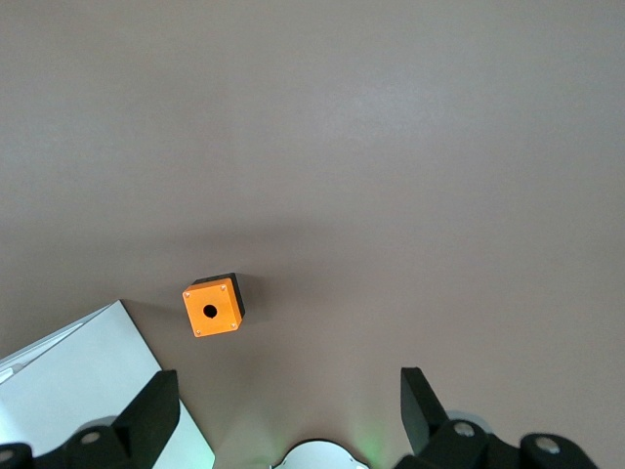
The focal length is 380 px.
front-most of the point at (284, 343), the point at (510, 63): point at (510, 63)
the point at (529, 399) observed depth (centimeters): 67.6
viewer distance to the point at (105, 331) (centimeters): 58.0
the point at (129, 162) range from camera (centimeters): 60.7
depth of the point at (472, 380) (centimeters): 67.1
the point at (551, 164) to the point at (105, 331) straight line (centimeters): 74.4
